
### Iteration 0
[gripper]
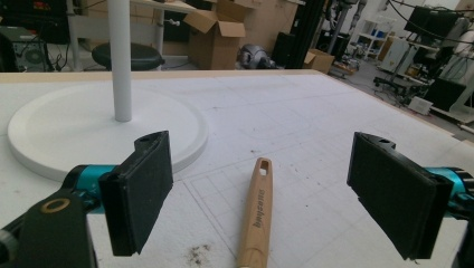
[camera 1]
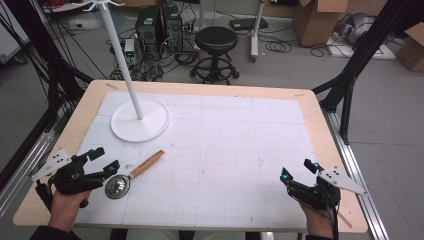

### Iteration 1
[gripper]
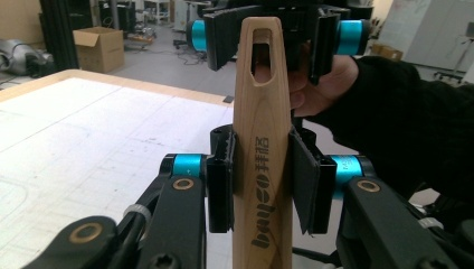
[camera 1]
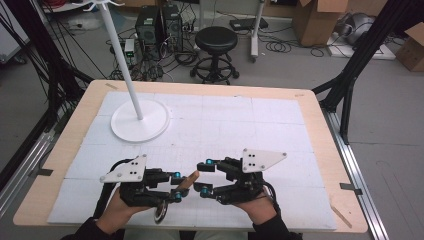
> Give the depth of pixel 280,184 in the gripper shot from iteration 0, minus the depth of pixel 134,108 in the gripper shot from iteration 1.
-21.0 cm
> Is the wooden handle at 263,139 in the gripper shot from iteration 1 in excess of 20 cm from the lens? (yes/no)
no
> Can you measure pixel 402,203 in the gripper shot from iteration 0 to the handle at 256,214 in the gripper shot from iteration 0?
14.0 cm
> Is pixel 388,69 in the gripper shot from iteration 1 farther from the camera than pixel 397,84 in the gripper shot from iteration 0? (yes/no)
no
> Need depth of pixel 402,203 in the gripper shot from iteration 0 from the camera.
7.1 cm
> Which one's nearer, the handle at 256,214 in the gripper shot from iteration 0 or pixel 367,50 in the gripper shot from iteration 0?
the handle at 256,214 in the gripper shot from iteration 0
